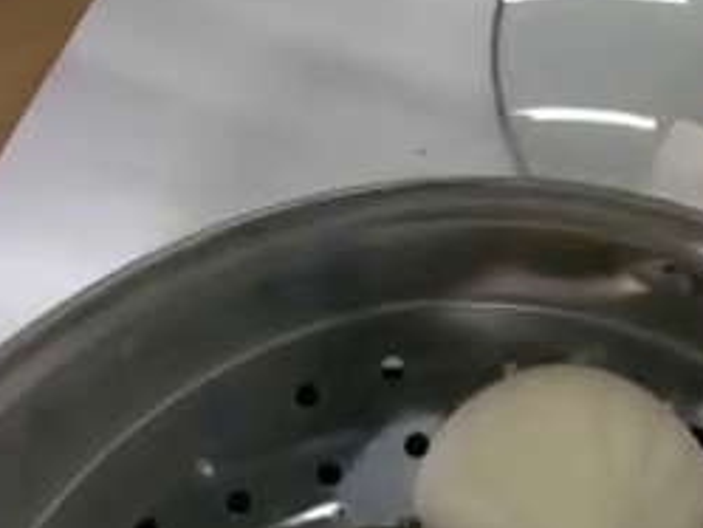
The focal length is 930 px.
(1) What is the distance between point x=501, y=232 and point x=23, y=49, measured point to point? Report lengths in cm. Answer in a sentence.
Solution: The actual distance between point x=501, y=232 and point x=23, y=49 is close to 131.8 cm.
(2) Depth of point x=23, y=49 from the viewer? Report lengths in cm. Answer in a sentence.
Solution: Seen from the camera, point x=23, y=49 lies at a depth of 140.4 cm.
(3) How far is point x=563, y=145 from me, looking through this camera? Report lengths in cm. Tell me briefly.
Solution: The camera sees point x=563, y=145 at a depth of 45.4 cm.
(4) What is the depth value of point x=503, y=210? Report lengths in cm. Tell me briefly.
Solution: The camera sees point x=503, y=210 at a depth of 20.0 cm.
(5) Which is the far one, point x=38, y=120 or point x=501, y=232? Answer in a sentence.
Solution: Out of point x=38, y=120 and point x=501, y=232, the one further from the camera is point x=38, y=120.
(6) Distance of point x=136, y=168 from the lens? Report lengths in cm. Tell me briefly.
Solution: Along the camera's viewing axis, point x=136, y=168 is 47.4 cm out.
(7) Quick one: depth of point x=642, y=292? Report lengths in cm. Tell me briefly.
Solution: The scene depth at point x=642, y=292 is 22.7 cm.
